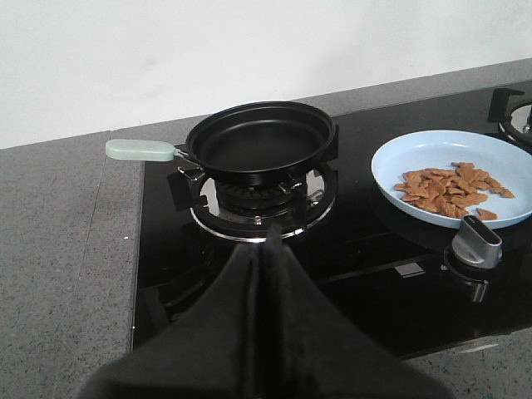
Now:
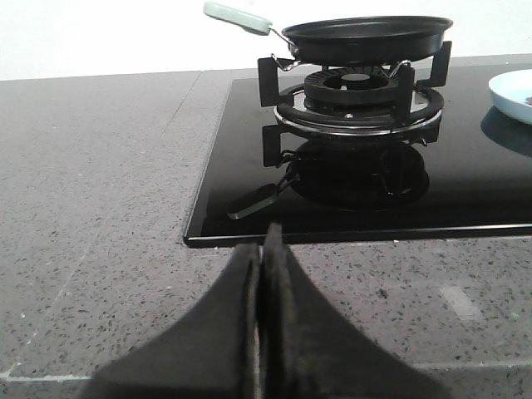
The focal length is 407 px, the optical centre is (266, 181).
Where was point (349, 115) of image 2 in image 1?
[258, 219]
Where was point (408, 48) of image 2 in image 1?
[299, 170]
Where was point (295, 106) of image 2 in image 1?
[209, 203]
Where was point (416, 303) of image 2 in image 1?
out of view
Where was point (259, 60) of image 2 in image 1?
[169, 178]
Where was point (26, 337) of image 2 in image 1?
out of view
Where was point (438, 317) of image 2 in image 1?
out of view
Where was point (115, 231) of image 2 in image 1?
out of view
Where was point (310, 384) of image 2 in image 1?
on the gripper
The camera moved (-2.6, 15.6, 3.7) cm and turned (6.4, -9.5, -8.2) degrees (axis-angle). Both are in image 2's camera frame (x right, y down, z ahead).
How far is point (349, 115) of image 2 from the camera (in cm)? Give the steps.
In image 1: (258, 219)
Lens distortion: small
With the camera's turn undone = (258, 219) rotated by (-6.4, 9.5, 8.2) degrees = (317, 269)
Disparity in y = 269 - 115 = 154 px
Pixels from centre = 269 - 181 = 88 px
Depth = (focal length * move down - pixels from centre * move ahead) / disparity = (407 * 15.6 - 88 * 3.7) / 154 = (6349.2 - 325.6) / 154 = 6023.6 / 154 = 39.1 cm
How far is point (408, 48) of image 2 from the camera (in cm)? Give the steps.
In image 1: (299, 170)
Lens distortion: small
With the camera's turn undone = (299, 170) rotated by (-6.4, 9.5, 8.2) degrees = (367, 226)
Disparity in y = 226 - 48 = 178 px
Pixels from centre = 226 - 181 = 45 px
Depth = (focal length * move down - pixels from centre * move ahead) / disparity = (407 * 15.6 - 45 * 3.7) / 178 = (6349.2 - 166.5) / 178 = 6182.7 / 178 = 34.7 cm
